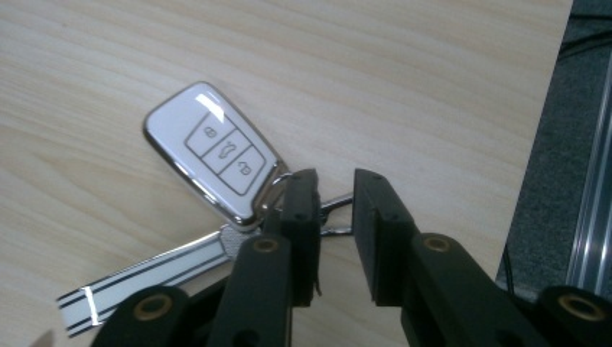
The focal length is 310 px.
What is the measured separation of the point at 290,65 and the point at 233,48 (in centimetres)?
3.0

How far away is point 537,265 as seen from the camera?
2.519 feet

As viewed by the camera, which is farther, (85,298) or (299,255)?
(85,298)

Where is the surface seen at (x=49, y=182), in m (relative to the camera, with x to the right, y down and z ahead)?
(-0.123, 0.005, 0.149)

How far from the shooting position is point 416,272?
0.212 feet

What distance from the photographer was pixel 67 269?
144mm

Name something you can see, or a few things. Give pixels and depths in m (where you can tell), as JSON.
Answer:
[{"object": "fob", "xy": [212, 148], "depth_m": 0.129}, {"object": "key ring", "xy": [335, 204]}]

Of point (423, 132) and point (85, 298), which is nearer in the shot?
point (85, 298)

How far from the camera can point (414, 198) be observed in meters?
0.141

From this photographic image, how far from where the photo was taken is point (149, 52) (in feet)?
0.510

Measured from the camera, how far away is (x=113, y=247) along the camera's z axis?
0.144m

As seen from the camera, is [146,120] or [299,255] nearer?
[299,255]

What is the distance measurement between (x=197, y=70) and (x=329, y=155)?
0.078 m

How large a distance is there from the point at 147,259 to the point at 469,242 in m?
0.144

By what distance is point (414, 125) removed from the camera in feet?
0.479

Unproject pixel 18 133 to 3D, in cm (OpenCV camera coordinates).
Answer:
(-14.1, -1.9, 15.3)

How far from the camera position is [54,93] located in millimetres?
155

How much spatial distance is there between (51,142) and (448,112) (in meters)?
0.191
